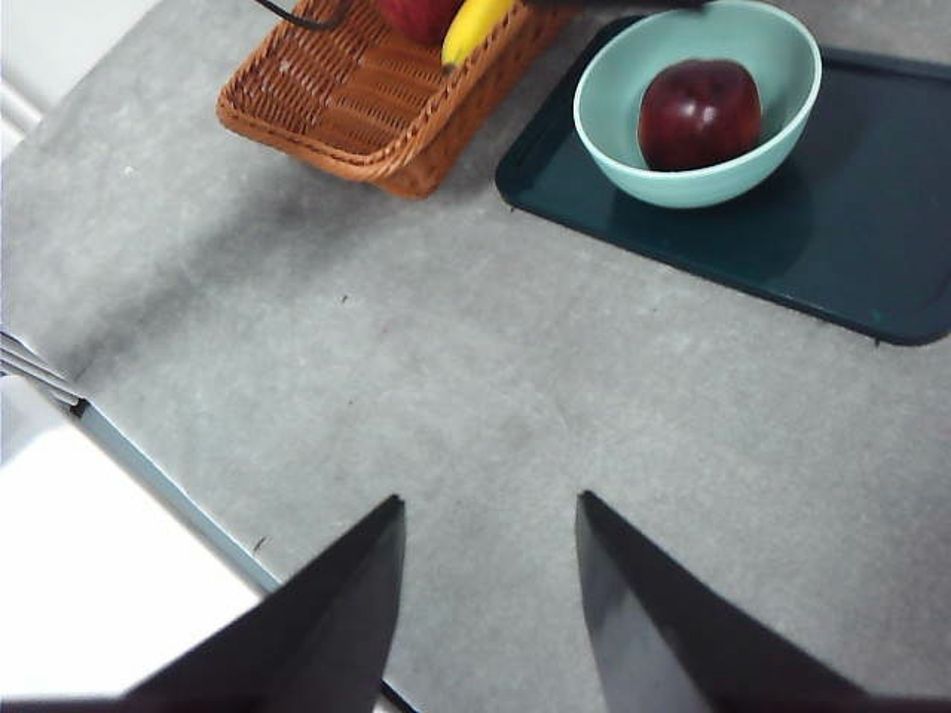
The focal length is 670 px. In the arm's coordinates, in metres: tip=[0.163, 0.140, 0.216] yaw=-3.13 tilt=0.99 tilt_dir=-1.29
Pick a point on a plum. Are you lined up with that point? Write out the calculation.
Plum: at (699, 116)
Spot straight below the gripper: (661, 662)
Error right in the image: about 0.060 m
Error up in the image: about 0.235 m
Image right, in the arm's axes = (cos(yaw), sin(yaw)) = (cos(-3.13), sin(-3.13)) = (-1.000, -0.012)
Image up, in the arm's axes = (-sin(yaw), cos(yaw)) = (0.012, -1.000)
Move = error right * image right + error up * image up = 0.060 * (-1.000, -0.012) + 0.235 * (0.012, -1.000) = (-0.057, -0.236) m
Target = tip + move = (0.163, 0.140) + (-0.057, -0.236) = (0.106, -0.096) m
Distance to move = sqrt((-0.057)^2 + (-0.236)^2) = 0.243 m
Lined up (within 0.02 m)? 0.243 >= 0.02, so no
